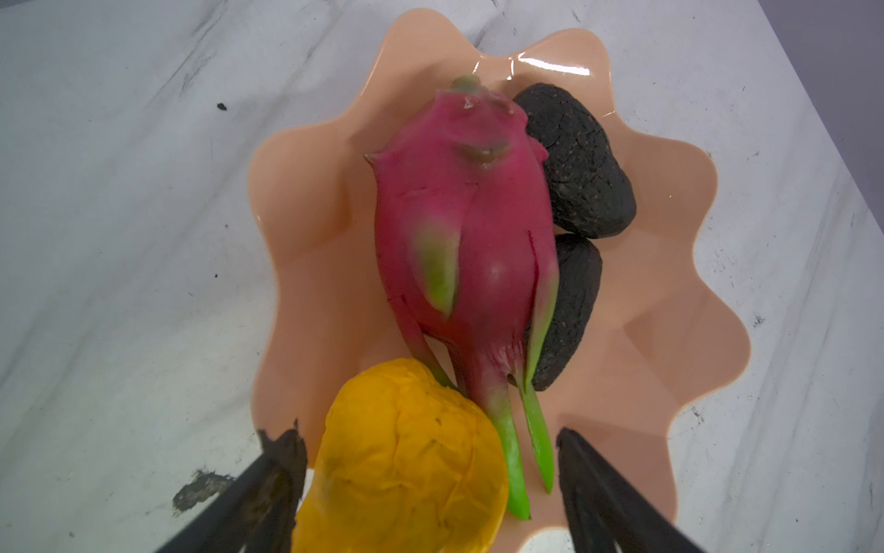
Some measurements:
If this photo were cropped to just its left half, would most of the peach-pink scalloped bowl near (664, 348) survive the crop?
no

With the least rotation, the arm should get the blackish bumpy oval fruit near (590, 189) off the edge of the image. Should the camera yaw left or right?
left

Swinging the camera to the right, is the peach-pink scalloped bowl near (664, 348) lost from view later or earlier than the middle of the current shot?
later

